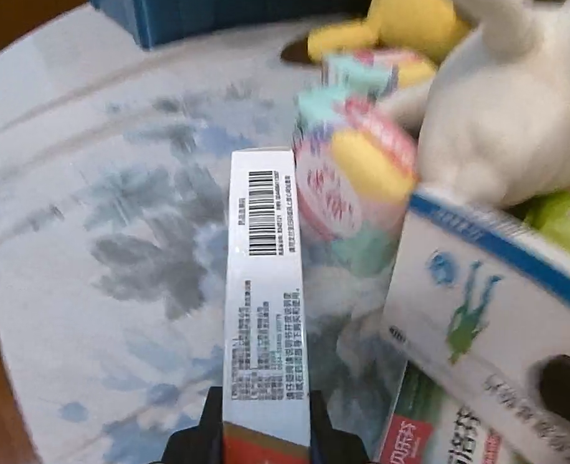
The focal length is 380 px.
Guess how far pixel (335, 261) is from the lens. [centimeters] 21.9 centimeters
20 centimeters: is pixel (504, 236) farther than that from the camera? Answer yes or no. no
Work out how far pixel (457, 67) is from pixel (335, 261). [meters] 0.130 meters
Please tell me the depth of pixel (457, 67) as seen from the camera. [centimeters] 17.4 centimeters
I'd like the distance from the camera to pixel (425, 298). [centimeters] 14.6 centimeters
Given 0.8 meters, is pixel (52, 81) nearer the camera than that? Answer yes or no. yes
